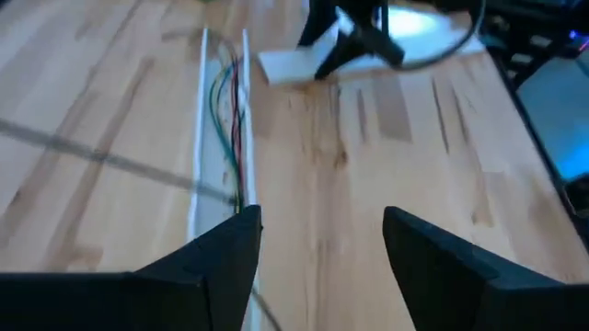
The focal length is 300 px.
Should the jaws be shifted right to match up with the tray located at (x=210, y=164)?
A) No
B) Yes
A) No
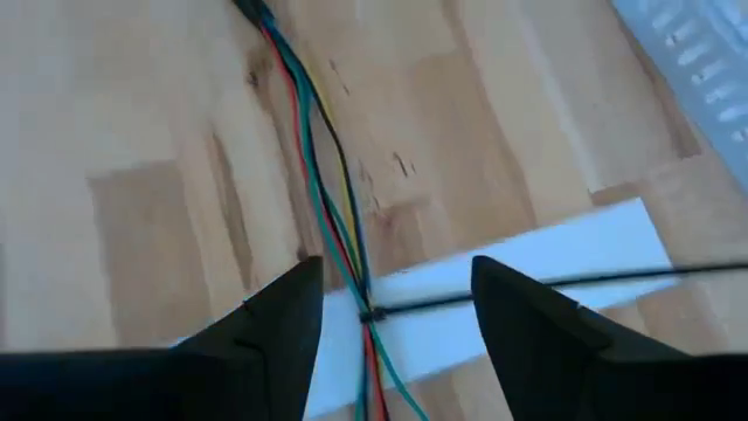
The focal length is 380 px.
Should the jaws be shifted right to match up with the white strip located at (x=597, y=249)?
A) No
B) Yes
B) Yes
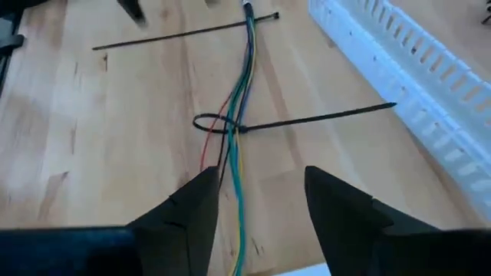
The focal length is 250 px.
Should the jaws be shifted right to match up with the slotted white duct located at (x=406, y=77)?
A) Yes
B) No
A) Yes
